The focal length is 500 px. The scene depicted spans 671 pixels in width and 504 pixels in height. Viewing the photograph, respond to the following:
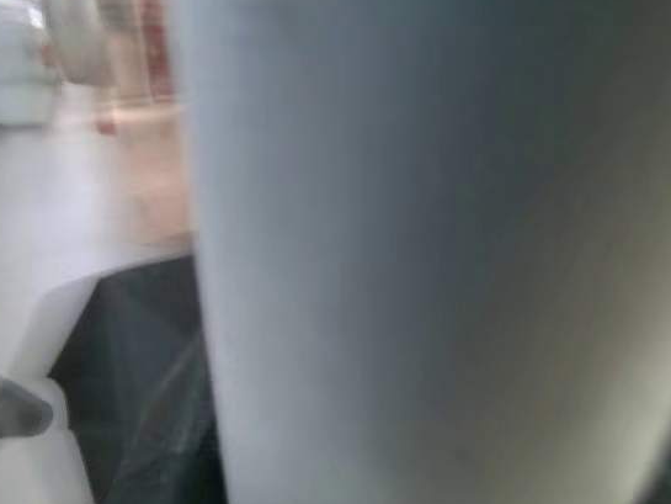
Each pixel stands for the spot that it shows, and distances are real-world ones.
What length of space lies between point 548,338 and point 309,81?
0.035 metres

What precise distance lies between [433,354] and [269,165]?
1.01 inches

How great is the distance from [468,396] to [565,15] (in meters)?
0.038

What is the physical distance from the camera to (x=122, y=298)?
0.330 metres

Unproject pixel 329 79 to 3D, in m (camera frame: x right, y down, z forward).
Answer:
(-0.001, -0.015, 0.043)

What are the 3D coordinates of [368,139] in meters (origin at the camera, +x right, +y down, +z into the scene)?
(0.003, -0.010, 0.044)

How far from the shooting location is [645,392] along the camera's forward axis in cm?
5.9

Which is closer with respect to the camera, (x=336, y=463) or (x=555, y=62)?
(x=555, y=62)

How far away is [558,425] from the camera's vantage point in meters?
0.058

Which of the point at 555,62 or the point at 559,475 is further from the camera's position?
the point at 559,475

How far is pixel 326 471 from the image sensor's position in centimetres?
6.6

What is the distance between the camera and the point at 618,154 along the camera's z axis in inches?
1.70

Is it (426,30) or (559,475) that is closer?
(426,30)

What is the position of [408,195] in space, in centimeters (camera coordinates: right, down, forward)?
(0.7, -0.5, 4.6)

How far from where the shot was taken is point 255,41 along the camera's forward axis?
0.140ft

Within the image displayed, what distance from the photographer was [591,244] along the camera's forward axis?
0.047 metres

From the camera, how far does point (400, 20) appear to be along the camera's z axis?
0.040 meters

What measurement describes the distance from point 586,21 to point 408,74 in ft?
0.045

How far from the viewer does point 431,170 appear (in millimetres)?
44

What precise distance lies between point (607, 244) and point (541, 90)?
0.016 m
